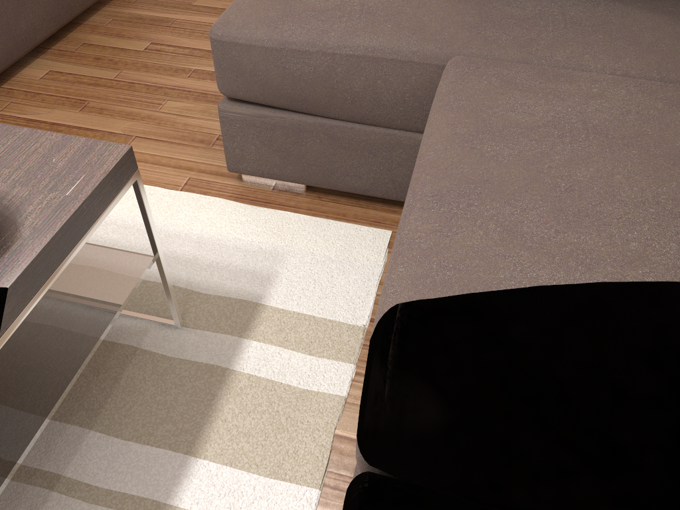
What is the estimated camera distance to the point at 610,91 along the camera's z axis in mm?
1277

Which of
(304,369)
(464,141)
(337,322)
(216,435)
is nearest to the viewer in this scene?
(464,141)

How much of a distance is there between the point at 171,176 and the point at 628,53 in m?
1.38

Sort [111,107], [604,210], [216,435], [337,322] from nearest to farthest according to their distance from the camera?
[604,210]
[216,435]
[337,322]
[111,107]

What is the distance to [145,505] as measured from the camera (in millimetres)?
1192

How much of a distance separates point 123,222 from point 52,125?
666mm

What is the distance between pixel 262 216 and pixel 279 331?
447mm

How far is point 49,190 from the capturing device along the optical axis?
40.3 inches

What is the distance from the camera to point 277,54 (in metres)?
1.55

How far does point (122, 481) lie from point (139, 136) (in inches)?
51.0

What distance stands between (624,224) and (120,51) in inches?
91.2

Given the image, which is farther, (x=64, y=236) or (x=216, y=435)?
(x=216, y=435)

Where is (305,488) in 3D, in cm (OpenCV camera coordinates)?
(-7, 48, 122)

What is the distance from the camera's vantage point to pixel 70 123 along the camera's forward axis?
85.6 inches

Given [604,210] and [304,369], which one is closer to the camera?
[604,210]

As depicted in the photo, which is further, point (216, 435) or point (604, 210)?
point (216, 435)

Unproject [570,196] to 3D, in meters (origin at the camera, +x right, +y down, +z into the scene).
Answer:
(0.39, -0.10, 1.00)

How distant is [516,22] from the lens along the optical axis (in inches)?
59.0

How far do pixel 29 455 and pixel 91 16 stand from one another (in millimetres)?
2274

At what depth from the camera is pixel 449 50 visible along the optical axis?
145 cm

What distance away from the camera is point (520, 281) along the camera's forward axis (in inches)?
34.5

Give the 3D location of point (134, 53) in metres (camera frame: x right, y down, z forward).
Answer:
(-0.89, -0.88, 2.56)

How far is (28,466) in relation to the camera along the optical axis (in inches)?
49.1
